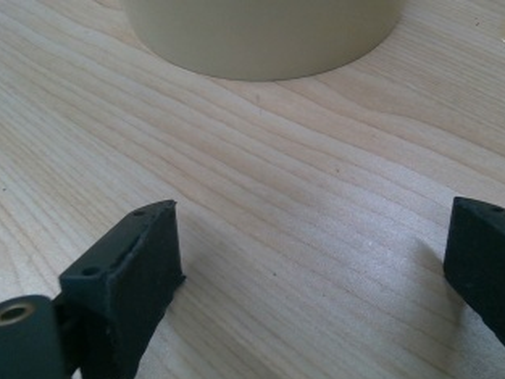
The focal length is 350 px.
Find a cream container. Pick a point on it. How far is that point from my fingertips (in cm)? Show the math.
Where the fingertips would meet: pixel (310, 220), depth ≈ 11.2 cm
Cream container: pixel (265, 37), depth ≈ 12.2 cm
Ahead = object depth - fingertip depth = 12.2 - 11.2 = 1.0 cm
Right of the fingertips ≈ -1.5 cm
Down from the fingertips ≈ -6.3 cm
Total distance = √(ahead² + right² + down²) = √(1.0² + (-1.5)² + (-6.3)²) = 6.6 cm
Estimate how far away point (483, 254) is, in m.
0.075
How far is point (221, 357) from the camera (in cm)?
9.0
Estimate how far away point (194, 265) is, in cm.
10.2
